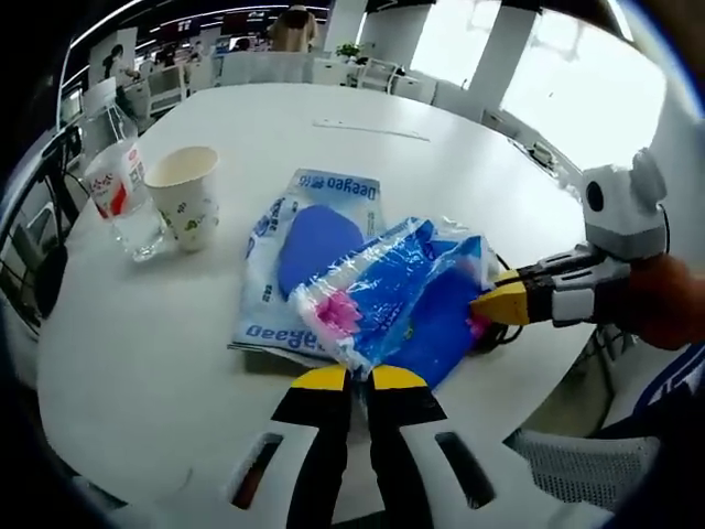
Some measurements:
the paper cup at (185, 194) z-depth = 132 millimeters
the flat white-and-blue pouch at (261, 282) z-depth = 172 millimeters
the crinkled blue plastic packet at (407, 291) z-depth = 141 millimeters
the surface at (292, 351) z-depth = 133 millimeters
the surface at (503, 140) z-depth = 1038 millimeters
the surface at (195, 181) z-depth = 130 millimeters
